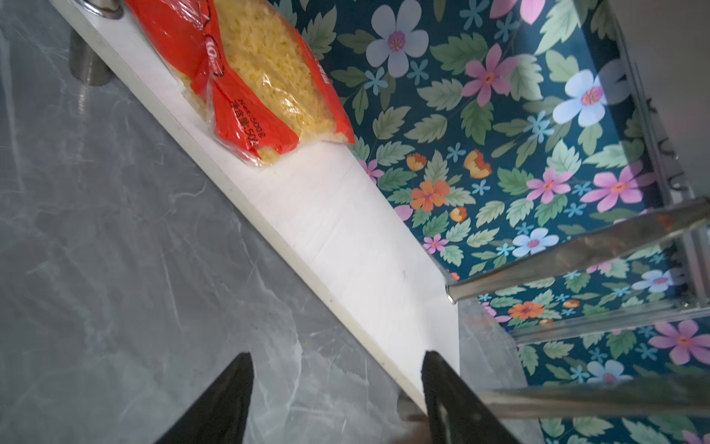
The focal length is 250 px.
Find the depth of the red short-pasta bag near <261, 76>. Use cm. Answer in a sentence.
Measured from the camera, the red short-pasta bag near <261, 76> is 20.0 cm away.
Please report the distance between the lens and the point at <321, 204>. Use cm. Answer in a sentence.
The image puts the point at <321, 204> at a depth of 25.9 cm.
Which is closer to the camera if you compare the point at <596, 146> and the point at <619, 266>? Answer in a sentence.
Of the point at <596, 146> and the point at <619, 266>, the camera is closer to the point at <596, 146>.
Out of the point at <174, 348> and the point at <84, 409>, which one is the farther away? Answer in a sentence.
In this photo, of the point at <174, 348> and the point at <84, 409>, the more distant one is the point at <174, 348>.
What's the distance to the point at <449, 116> from the camera position, in cm? Answer in a sentence.
The point at <449, 116> appears at a camera distance of 41.9 cm.
